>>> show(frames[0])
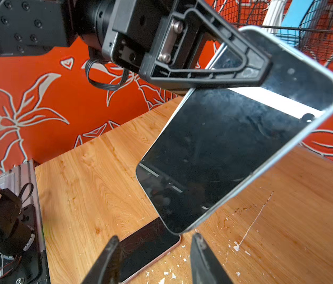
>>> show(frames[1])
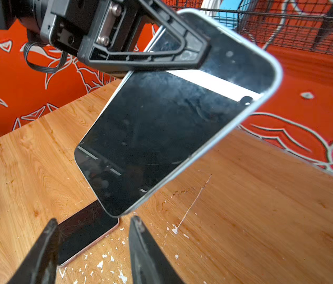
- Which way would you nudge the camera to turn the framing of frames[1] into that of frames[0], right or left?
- Left.
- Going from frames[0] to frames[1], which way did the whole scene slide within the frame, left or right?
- Left.
